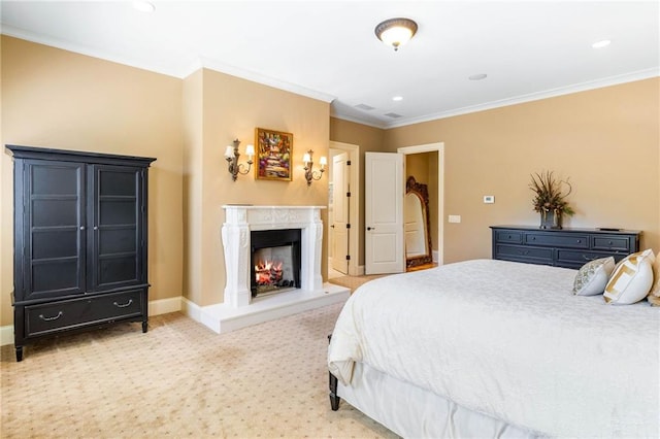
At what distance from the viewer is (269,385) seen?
2453 mm

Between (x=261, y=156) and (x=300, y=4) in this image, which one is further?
(x=261, y=156)

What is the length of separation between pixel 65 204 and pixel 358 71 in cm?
327

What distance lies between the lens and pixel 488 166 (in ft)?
17.2

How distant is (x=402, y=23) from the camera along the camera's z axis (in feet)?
9.32

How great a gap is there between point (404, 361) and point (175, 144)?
3646 millimetres

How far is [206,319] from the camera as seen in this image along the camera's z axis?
3650 mm

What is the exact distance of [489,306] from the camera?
1609 mm

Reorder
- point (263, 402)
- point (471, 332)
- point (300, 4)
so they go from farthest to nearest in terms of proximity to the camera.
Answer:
point (300, 4), point (263, 402), point (471, 332)

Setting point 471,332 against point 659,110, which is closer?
point 471,332

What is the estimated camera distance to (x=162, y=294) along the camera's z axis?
4.05 meters

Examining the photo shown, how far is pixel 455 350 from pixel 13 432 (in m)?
2.46

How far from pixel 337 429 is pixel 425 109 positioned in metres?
4.91

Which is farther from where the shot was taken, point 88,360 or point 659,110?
point 659,110

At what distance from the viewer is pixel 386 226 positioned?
20.4 ft

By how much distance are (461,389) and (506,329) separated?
0.34 meters

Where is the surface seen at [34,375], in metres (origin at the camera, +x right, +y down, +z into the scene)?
(-2.22, 1.17, 2.56)

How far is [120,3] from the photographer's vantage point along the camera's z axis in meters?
2.69

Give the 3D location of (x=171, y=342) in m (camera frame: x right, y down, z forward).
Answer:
(-1.49, 1.16, 3.22)

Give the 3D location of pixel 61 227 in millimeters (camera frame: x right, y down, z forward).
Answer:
(-2350, 68, 2984)

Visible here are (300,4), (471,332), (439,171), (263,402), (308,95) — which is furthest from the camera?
(439,171)

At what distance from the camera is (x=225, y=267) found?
393cm

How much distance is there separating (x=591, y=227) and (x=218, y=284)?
4602 mm
